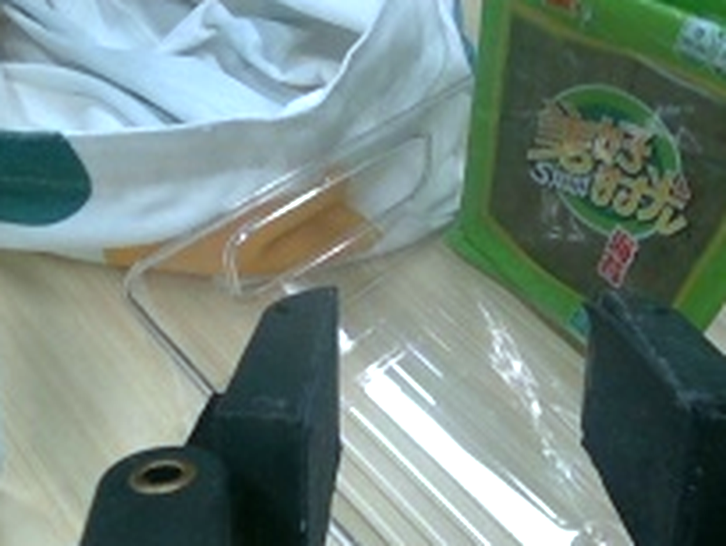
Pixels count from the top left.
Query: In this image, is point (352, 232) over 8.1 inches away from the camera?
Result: yep
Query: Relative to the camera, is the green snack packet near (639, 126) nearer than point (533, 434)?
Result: yep
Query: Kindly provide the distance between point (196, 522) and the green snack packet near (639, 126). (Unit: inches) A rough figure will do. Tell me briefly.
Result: Just about 7 inches.
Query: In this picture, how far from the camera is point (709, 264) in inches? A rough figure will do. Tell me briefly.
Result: About 9 inches from the camera.
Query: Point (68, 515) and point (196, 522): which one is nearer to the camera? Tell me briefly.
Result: Point (196, 522) is closest.
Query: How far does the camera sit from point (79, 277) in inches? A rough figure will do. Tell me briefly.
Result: Roughly 12 inches from the viewpoint.
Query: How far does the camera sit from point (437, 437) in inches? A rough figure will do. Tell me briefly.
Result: Close to 10 inches.
